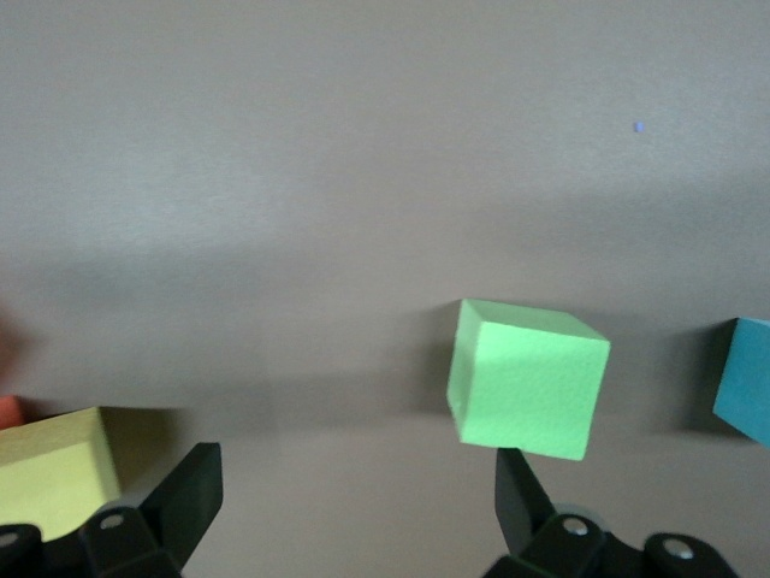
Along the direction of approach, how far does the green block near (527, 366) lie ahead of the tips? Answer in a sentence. The approach depth from the fingertips to the green block near (527, 366) is about 50 mm.
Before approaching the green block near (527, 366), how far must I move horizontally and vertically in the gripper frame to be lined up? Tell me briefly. Move 73 mm right and 25 mm up.
